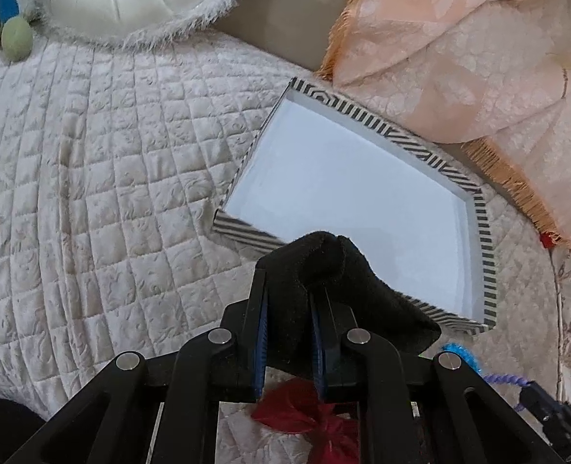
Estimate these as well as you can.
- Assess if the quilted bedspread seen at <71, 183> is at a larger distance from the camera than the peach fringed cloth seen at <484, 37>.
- no
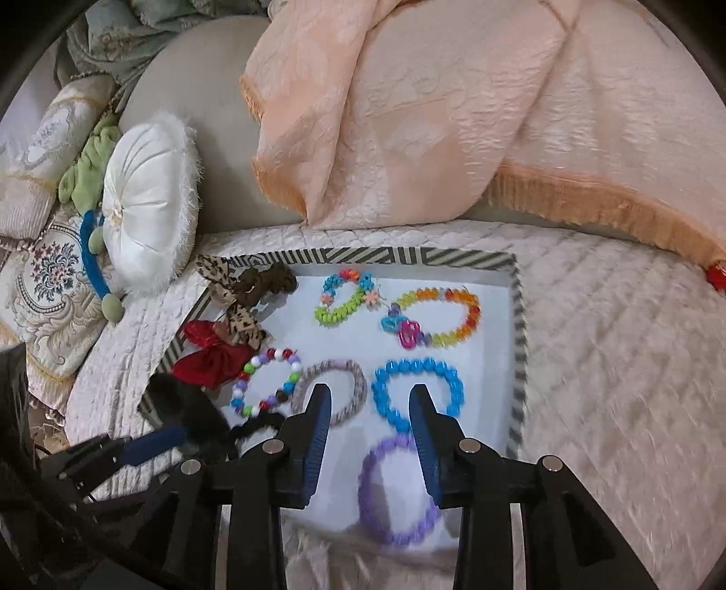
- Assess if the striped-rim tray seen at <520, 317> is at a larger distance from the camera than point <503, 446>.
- yes
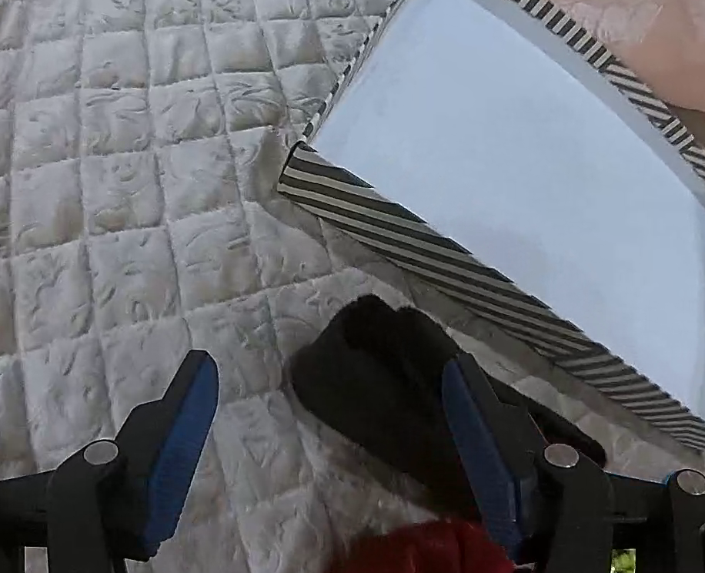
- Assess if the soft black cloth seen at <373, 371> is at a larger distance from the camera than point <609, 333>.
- no
